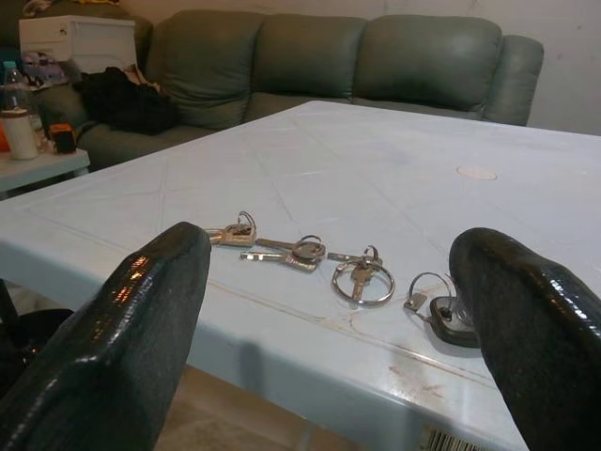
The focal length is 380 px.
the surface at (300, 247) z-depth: 28.4cm
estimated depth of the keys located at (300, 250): 28.1cm
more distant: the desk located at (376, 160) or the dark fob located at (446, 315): the desk
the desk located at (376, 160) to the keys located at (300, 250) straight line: 28.0cm
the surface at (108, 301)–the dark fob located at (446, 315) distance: 20.4cm
